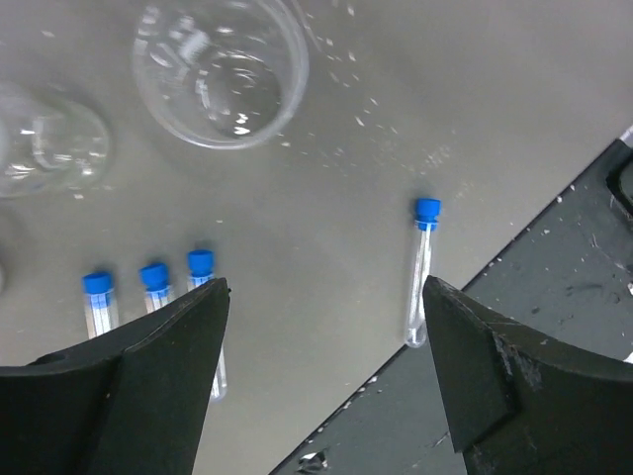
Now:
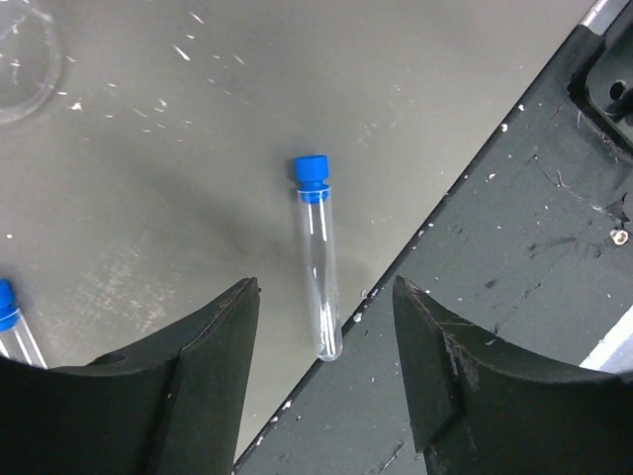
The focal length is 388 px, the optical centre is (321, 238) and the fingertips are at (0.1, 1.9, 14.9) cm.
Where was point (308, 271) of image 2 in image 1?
[412, 280]
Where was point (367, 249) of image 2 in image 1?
[452, 270]
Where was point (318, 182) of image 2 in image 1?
[431, 217]
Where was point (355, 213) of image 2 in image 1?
[449, 243]
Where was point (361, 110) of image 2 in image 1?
[465, 173]
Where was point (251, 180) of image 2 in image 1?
[386, 209]
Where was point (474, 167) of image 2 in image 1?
[534, 224]
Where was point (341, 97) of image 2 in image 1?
[454, 163]
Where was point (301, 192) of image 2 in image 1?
[418, 222]
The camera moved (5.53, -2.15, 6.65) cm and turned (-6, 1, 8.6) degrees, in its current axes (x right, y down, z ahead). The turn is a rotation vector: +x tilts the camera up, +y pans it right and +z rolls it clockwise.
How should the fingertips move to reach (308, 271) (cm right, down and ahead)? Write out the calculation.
Same point in image 1: (412, 280)
Lens distortion: small
Without the rotation = (412, 280) rotated by (6, -1, -8.6) degrees = (407, 226)
Shift in x = 407 − 308 = 99 px
Pixels from centre = 407 − 321 = 86 px
Depth = (focal length × move right − pixels from centre × move ahead) ÷ shift = (388 × 5.53 − 86 × 6.65) ÷ 99 = (2145.64 − 571.9) ÷ 99 = 1573.74 ÷ 99 = 15.9 cm
Right of the camera = (x − centre x) × depth ÷ focal length = (308 − 321) × 15.9 ÷ 388 = -0.5 cm
Down from the camera = (y − centre y) × depth ÷ focal length = (271 − 238) × 15.9 ÷ 388 = 1.4 cm
From the fingertips = (right, down, depth) − fingertips = (-0.5, 1.4, 15.9) − (0.1, 1.9, 14.9) = (-0.6, -0.5, 1.0) cm
Would closing now pinch that exact spot? maybe
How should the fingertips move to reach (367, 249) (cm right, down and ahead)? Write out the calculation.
Same point in image 1: (452, 270)
Lens distortion: small
Without the rotation = (452, 270) rotated by (6, -1, -8.6) degrees = (445, 210)
Shift in x = 445 − 367 = 78 px
Pixels from centre = 445 − 321 = 124 px
Depth = (focal length × move right − pixels from centre × move ahead) ÷ shift = (388 × 5.53 − 124 × 6.65) ÷ 78 = (2145.64 − 824.6) ÷ 78 = 1321.04 ÷ 78 = 16.9 cm
Right of the camera = (x − centre x) × depth ÷ focal length = (367 − 321) × 16.9 ÷ 388 = 2.0 cm
Down from the camera = (y − centre y) × depth ÷ focal length = (249 − 238) × 16.9 ÷ 388 = 0.5 cm
From the fingertips = (right, down, depth) − fingertips = (2.0, 0.5, 16.9) − (0.1, 1.9, 14.9) = (1.9, -1.4, 2.0) cm
Would closing now pinch that exact spot? no
